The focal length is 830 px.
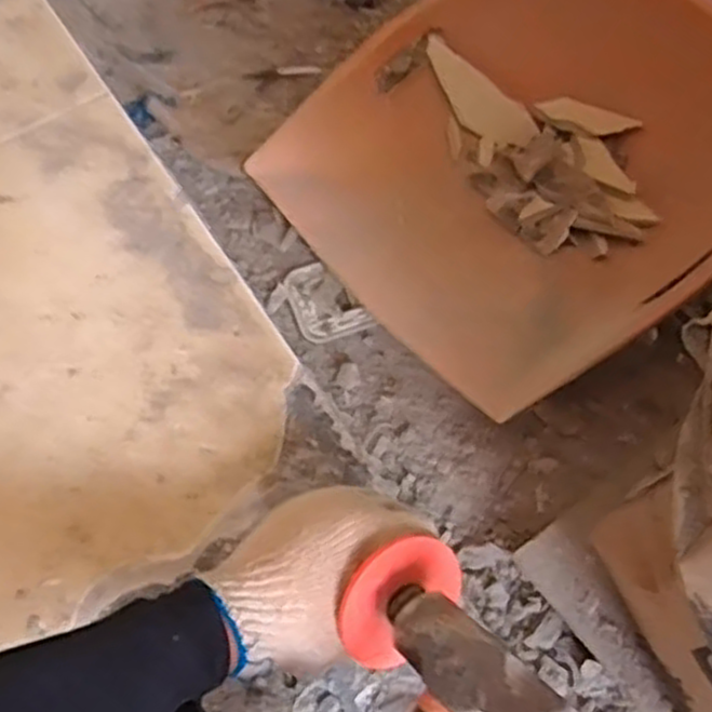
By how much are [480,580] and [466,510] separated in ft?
0.198

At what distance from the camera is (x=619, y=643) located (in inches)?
22.95

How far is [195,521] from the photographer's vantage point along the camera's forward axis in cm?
58.2

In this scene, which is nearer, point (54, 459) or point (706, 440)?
point (706, 440)

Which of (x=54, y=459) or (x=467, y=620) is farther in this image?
(x=54, y=459)

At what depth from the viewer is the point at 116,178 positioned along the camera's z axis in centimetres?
74.7

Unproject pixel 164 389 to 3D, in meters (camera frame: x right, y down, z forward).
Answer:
(-0.145, 0.026, 0.637)

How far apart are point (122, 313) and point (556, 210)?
0.413 m

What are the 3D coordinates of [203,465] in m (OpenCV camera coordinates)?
(-0.110, 0.080, 0.605)

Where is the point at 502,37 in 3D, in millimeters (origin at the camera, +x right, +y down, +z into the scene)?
(152, -327, 862)

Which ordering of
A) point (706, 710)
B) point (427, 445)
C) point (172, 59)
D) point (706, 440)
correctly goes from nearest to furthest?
point (706, 440), point (706, 710), point (427, 445), point (172, 59)

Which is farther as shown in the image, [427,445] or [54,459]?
[427,445]

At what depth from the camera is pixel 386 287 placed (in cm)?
77.4

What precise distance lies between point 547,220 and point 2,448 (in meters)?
0.518

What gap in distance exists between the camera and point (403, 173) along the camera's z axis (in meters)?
0.838

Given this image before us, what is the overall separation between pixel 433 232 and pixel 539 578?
14.05 inches

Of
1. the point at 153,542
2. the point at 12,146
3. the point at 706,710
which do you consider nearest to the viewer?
the point at 706,710

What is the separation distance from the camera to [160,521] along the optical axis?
1.921 feet

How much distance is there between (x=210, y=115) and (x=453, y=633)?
2.352 ft

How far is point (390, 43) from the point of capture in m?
0.855

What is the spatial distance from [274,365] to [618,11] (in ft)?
1.639

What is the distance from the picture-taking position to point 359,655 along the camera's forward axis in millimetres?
447

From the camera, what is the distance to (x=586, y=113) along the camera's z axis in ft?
2.835
